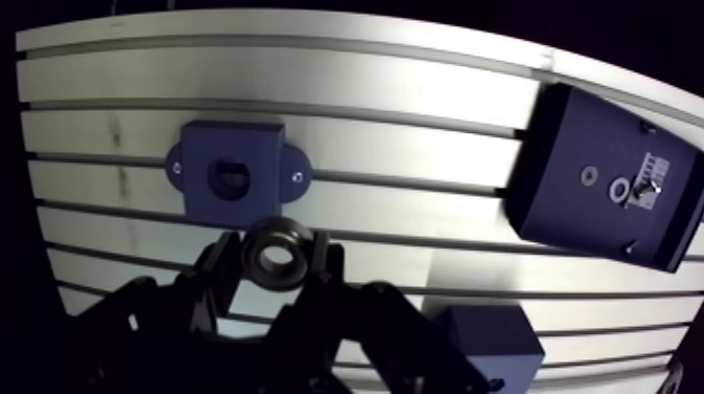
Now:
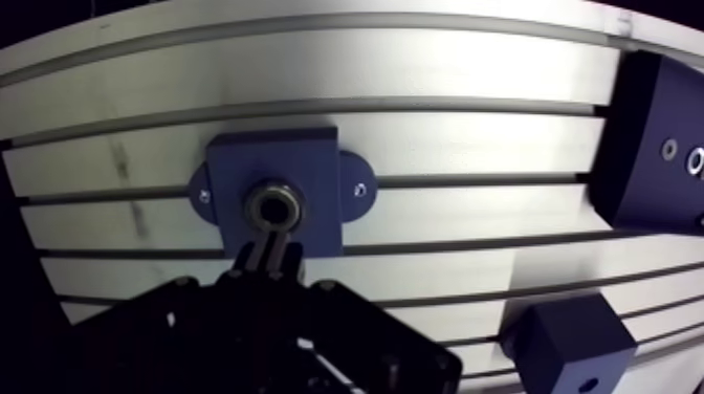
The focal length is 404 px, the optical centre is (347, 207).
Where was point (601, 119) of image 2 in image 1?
[520, 142]
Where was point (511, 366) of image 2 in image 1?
hidden
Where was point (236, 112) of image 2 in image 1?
[210, 105]
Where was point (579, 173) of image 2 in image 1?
[498, 188]
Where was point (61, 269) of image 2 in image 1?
[52, 219]
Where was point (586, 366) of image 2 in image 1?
[493, 363]
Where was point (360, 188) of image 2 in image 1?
[298, 175]
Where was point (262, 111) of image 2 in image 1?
[230, 107]
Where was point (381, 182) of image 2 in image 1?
[316, 174]
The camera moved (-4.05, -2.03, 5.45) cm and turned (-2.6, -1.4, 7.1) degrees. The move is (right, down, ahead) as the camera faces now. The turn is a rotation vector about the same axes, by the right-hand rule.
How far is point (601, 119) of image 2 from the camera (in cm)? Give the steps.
In image 1: (520, 142)
Lens distortion: too large to triangulate
Estimated depth ≈ 23.2 cm
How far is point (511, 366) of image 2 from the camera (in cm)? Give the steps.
In image 1: hidden, so can't triangulate
Estimated depth ≈ 33.9 cm
